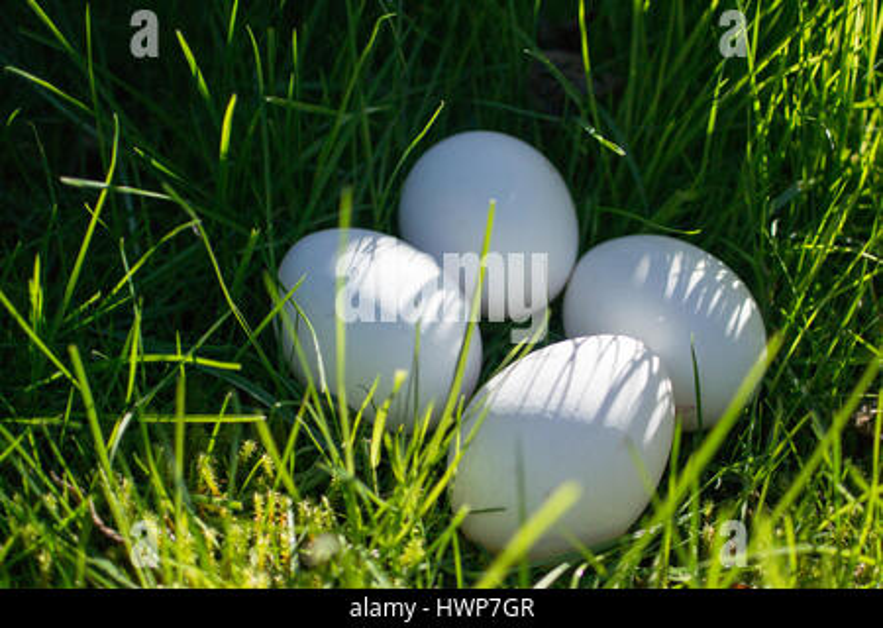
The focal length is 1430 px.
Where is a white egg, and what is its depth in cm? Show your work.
Location: (566, 442)
Opposite edges: (462, 528), (662, 366)
Apparent span = √((662 − 462)² + (528 − 366)²) = 257 px
Real span ≈ 5.7 cm
Depth = focal length × real span / apparent span = 1430 × 5.7 / 257 = 31.7 cm
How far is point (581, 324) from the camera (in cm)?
36.0
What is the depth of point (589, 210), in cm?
38.7
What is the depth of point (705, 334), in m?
0.340
